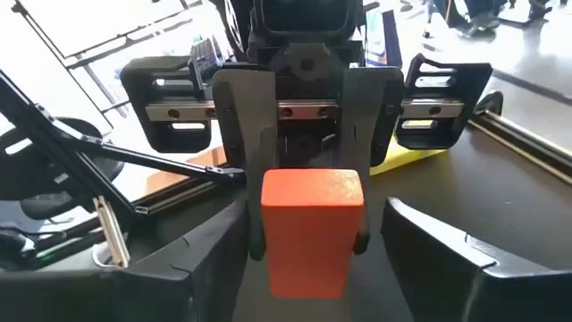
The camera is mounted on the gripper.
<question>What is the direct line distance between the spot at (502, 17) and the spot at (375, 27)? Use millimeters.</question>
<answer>~1338 millimeters</answer>
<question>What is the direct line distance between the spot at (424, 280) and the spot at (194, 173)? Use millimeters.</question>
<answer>~569 millimeters</answer>
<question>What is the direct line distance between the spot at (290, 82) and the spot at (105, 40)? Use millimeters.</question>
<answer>~3306 millimeters</answer>
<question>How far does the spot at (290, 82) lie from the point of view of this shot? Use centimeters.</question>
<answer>~15.8 centimeters</answer>
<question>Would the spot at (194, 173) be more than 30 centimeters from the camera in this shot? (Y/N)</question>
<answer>Y</answer>
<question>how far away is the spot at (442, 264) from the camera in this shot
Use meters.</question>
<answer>~0.070 meters</answer>
